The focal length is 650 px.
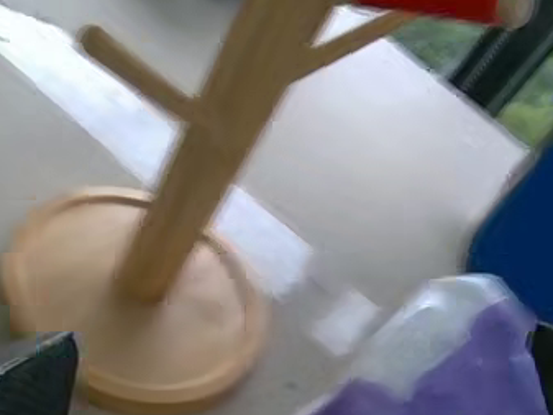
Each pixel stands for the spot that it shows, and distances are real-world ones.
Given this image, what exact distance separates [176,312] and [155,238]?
0.135ft

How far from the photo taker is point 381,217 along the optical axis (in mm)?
441

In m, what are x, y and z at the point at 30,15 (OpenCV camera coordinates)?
(-0.156, -0.121, 0.413)

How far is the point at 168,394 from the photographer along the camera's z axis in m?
0.25

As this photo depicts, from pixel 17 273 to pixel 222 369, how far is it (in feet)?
0.31

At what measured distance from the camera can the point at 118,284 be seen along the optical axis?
11.07 inches

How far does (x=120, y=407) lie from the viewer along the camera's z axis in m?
0.24

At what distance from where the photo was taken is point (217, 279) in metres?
0.31

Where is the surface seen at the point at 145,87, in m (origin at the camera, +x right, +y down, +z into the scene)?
(-0.040, -0.036, 0.199)

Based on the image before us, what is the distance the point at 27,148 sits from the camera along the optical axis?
1.089ft

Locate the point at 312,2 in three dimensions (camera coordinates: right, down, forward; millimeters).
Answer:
(10, -57, 190)

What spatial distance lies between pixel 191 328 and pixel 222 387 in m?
0.03

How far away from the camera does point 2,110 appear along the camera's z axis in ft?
1.13

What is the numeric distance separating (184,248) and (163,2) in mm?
298

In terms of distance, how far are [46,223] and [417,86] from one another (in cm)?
44.2

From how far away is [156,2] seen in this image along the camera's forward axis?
1.638ft

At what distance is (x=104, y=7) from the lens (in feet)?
1.51
